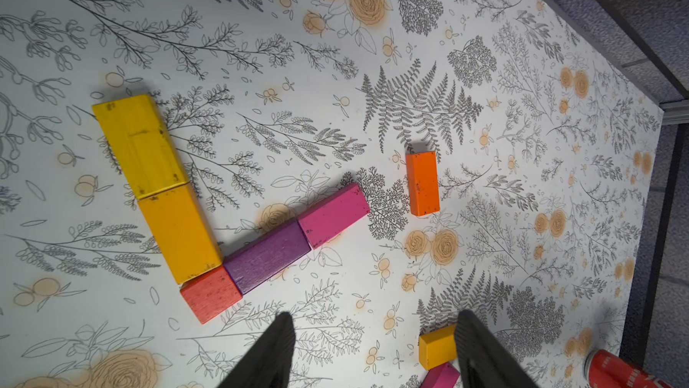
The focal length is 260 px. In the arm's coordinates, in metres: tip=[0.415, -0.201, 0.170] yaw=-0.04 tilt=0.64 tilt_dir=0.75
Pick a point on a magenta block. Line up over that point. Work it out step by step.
Magenta block: at (332, 214)
Going straight down, the gripper lands at: (297, 236)
Error right in the picture ≈ 0.029 m
Error up in the picture ≈ 0.015 m
Picture right, in the arm's axes = (cos(yaw), sin(yaw)) = (cos(-0.04), sin(-0.04)) = (0.999, -0.040)
Picture up, in the arm's axes = (-sin(yaw), cos(yaw)) = (0.040, 0.999)
Move = error right × picture right + error up × picture up = 0.029 × (0.999, -0.040) + 0.015 × (0.040, 0.999) = (0.030, 0.014) m
New position = tip + move = (0.415, -0.201) + (0.030, 0.014) = (0.445, -0.187) m
Length of the move = √(0.030² + 0.014²) = 0.033 m
Lined up to begin with (within 0.02 m)? 0.033 ≥ 0.02, so no
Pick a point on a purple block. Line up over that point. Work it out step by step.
Purple block: at (267, 255)
Going straight down, the gripper lands at: (297, 236)
Error right in the picture ≈ -0.023 m
Error up in the picture ≈ -0.012 m
Picture right, in the arm's axes = (cos(yaw), sin(yaw)) = (cos(-0.04), sin(-0.04)) = (0.999, -0.040)
Picture up, in the arm's axes = (-sin(yaw), cos(yaw)) = (0.040, 0.999)
Move = error right × picture right + error up × picture up = -0.023 × (0.999, -0.040) + (-0.012) × (0.040, 0.999) = (-0.023, -0.011) m
New position = tip + move = (0.415, -0.201) + (-0.023, -0.011) = (0.392, -0.212) m
Length of the move = √((-0.023)² + (-0.011)²) = 0.025 m
Lined up to begin with (within 0.02 m)? 0.025 ≥ 0.02, so no
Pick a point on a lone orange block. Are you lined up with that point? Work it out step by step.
Lone orange block: at (422, 183)
Going straight down, the gripper lands at: (297, 236)
Error right in the picture ≈ 0.125 m
Error up in the picture ≈ 0.037 m
Picture right, in the arm's axes = (cos(yaw), sin(yaw)) = (cos(-0.04), sin(-0.04)) = (0.999, -0.040)
Picture up, in the arm's axes = (-sin(yaw), cos(yaw)) = (0.040, 0.999)
Move = error right × picture right + error up × picture up = 0.125 × (0.999, -0.040) + 0.037 × (0.040, 0.999) = (0.126, 0.032) m
New position = tip + move = (0.415, -0.201) + (0.126, 0.032) = (0.541, -0.169) m
Length of the move = √(0.126² + 0.032²) = 0.130 m
Lined up (within 0.02 m)? 0.130 ≥ 0.02, so no
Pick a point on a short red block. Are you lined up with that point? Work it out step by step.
Short red block: at (210, 294)
Going straight down, the gripper lands at: (297, 236)
Error right in the picture ≈ -0.062 m
Error up in the picture ≈ -0.033 m
Picture right, in the arm's axes = (cos(yaw), sin(yaw)) = (cos(-0.04), sin(-0.04)) = (0.999, -0.040)
Picture up, in the arm's axes = (-sin(yaw), cos(yaw)) = (0.040, 0.999)
Move = error right × picture right + error up × picture up = -0.062 × (0.999, -0.040) + (-0.033) × (0.040, 0.999) = (-0.063, -0.030) m
New position = tip + move = (0.415, -0.201) + (-0.063, -0.030) = (0.352, -0.231) m
Length of the move = √((-0.063)² + (-0.030)²) = 0.070 m
Lined up (within 0.02 m)? 0.070 ≥ 0.02, so no
